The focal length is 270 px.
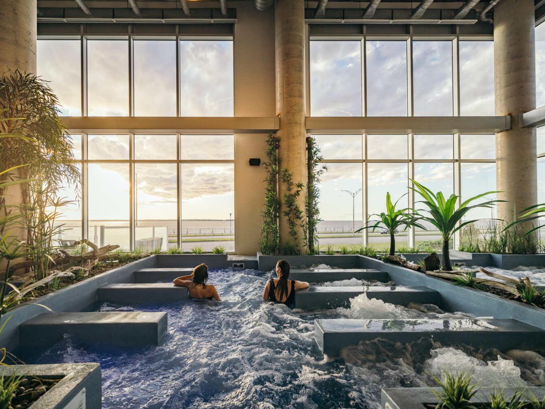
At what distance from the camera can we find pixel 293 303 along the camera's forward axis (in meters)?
3.56

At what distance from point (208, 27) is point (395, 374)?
8.59 meters

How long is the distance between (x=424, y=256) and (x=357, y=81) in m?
5.01

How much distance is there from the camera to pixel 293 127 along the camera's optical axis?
6.40m

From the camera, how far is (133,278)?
478 centimetres

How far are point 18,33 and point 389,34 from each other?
8.17 m

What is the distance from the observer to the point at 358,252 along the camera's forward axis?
20.2 feet

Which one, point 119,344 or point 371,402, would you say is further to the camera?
point 119,344

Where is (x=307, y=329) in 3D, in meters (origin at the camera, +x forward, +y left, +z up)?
(2.89, -0.37, -1.32)

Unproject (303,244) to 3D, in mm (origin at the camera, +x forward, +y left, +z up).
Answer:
(6329, -717, -931)

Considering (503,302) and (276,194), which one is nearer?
(503,302)

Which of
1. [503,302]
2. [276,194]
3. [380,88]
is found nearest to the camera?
[503,302]

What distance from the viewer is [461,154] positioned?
25.2 feet

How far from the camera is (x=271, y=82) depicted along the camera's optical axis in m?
7.51

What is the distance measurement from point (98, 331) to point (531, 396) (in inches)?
116

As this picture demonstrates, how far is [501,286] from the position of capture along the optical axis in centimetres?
300

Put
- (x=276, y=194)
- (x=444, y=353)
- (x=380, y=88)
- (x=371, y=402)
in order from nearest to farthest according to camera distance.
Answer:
(x=371, y=402) < (x=444, y=353) < (x=276, y=194) < (x=380, y=88)

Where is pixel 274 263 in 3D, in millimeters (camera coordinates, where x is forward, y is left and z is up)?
(5882, -43, -1273)

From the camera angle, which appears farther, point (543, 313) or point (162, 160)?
point (162, 160)

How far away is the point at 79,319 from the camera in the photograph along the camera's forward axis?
2.46 metres

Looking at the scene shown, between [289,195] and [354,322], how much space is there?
405 centimetres

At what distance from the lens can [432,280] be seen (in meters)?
3.64

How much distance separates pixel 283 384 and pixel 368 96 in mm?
7621
